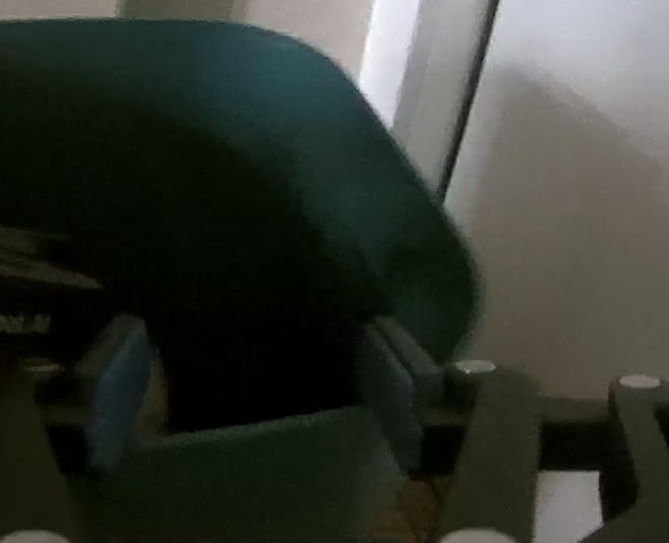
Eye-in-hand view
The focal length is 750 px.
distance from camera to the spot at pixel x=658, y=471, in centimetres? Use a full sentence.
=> From the lens, the spot at pixel x=658, y=471 is about 7.4cm away.
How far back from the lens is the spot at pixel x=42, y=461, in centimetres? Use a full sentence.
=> The camera sees the spot at pixel x=42, y=461 at a depth of 7.2cm.
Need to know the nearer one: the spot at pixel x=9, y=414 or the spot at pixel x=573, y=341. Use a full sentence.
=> Of the spot at pixel x=9, y=414 and the spot at pixel x=573, y=341, nearest the camera position is the spot at pixel x=9, y=414.
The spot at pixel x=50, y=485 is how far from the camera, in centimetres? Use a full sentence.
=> The spot at pixel x=50, y=485 appears at a camera distance of 6.8cm.
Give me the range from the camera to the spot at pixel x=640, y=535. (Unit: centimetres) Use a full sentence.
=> From the viewpoint of this photo, the spot at pixel x=640, y=535 is 6.3cm away.
